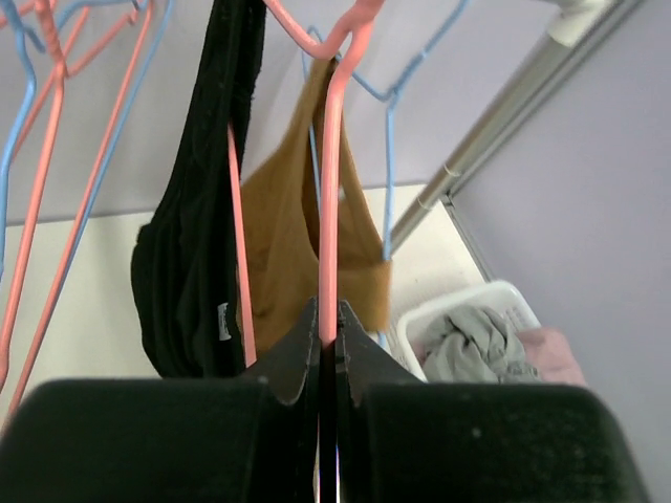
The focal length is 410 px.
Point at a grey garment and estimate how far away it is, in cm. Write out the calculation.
Location: (472, 345)
Edge pixels: (425, 342), (521, 345)
Apparent span = √((521 − 425)² + (345 − 342)²) = 96 px
Physical span ≈ 14.7 cm
Depth = focal length × physical span / apparent span = 410 × 14.7 / 96 = 62.8 cm
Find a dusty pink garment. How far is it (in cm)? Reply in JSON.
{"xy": [546, 345], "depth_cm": 64.3}
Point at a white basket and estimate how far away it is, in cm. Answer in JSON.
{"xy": [497, 296], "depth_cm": 69.3}
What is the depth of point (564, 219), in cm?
74.7
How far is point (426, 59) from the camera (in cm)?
57.1
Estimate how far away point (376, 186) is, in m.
0.850
